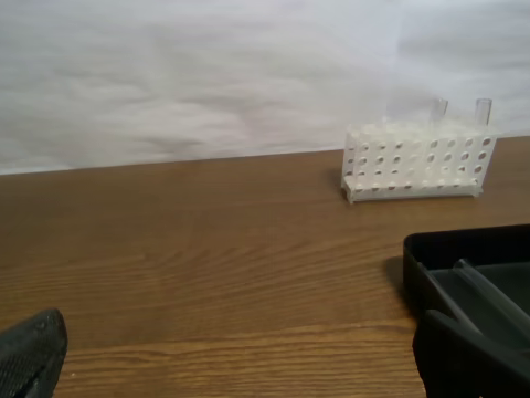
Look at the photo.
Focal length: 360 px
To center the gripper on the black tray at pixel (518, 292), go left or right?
Right.
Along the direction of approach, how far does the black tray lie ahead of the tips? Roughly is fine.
I'd say 19 centimeters.
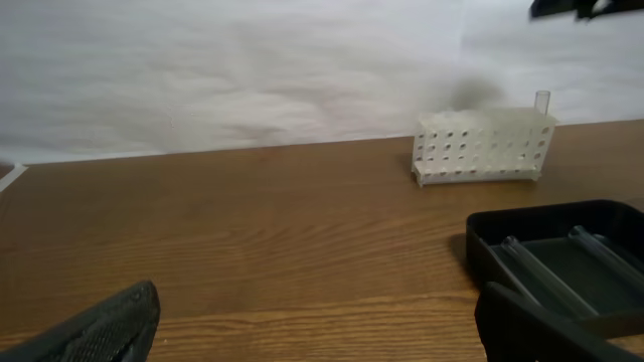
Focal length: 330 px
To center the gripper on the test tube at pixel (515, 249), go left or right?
Right.
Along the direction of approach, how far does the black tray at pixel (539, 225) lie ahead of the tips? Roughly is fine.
I'd say 23 centimeters.
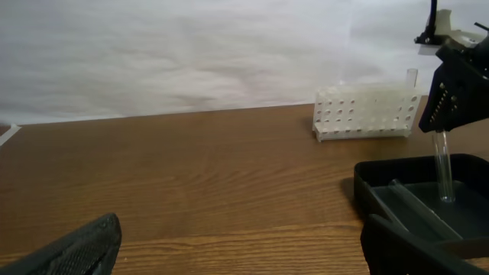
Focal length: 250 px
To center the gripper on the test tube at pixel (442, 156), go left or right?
Right.
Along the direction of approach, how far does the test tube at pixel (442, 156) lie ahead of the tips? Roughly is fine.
I'd say 22 centimeters.
